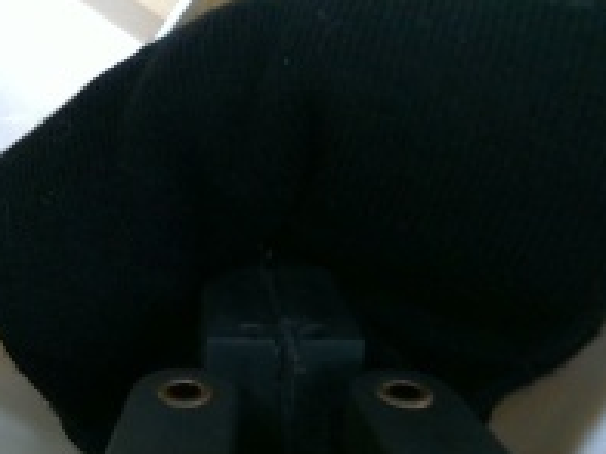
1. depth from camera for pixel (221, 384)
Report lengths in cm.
7.3 centimetres
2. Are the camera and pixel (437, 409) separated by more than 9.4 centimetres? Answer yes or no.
no
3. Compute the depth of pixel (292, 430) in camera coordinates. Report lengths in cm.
8.0 centimetres
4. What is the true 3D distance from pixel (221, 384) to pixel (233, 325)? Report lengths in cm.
1.0 centimetres
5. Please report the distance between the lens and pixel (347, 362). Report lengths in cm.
8.0 centimetres
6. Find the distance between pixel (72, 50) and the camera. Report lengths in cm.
13.0 centimetres
